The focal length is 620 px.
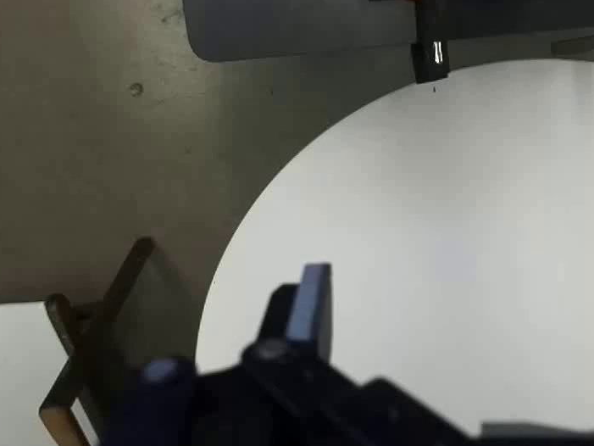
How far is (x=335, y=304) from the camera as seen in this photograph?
2.807ft

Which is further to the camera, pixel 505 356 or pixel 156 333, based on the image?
pixel 156 333

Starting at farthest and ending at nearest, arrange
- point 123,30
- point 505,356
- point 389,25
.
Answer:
point 123,30, point 505,356, point 389,25

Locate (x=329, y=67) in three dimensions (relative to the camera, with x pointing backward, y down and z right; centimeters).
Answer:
(-164.6, -41.1, 8.7)

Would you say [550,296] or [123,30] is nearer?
[550,296]

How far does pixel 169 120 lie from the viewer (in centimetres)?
173.1

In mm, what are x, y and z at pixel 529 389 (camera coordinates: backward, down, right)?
(-861, 241, 334)

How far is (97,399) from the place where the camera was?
4.029ft

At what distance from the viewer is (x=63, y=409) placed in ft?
3.64

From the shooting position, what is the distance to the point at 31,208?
1831mm

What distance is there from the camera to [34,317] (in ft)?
4.43

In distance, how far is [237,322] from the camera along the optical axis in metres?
0.91

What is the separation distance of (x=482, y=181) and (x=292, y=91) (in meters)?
0.96

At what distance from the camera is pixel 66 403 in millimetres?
1118

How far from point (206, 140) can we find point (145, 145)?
0.540 feet

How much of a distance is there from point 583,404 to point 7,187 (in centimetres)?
157.6

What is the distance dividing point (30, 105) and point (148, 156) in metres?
0.32

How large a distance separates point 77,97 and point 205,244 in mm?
511

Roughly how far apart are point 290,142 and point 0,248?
86.9 cm

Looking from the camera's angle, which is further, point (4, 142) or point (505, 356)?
point (4, 142)

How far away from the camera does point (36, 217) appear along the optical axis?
1.84 metres

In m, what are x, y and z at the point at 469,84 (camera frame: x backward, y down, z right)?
(-0.769, -0.177, 0.220)

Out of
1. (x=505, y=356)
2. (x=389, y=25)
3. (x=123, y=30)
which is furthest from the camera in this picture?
(x=123, y=30)
